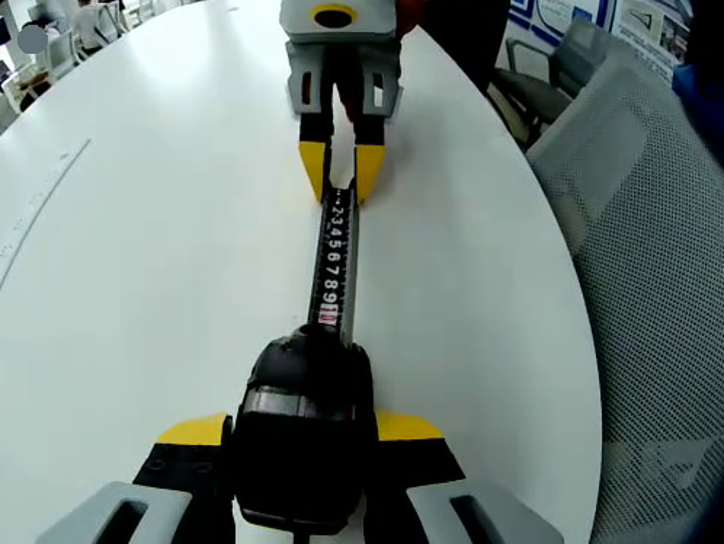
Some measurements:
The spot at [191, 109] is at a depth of 31.6 cm.
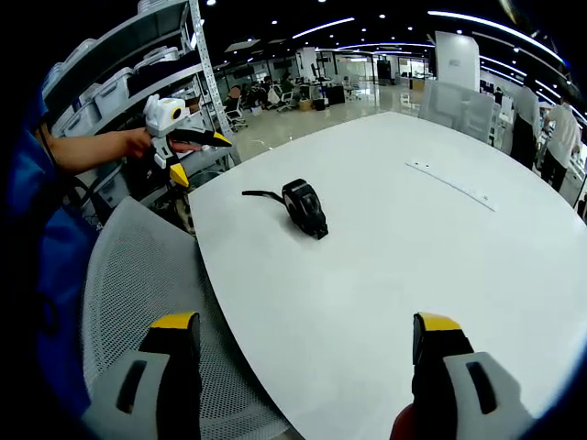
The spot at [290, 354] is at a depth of 21.5 cm.
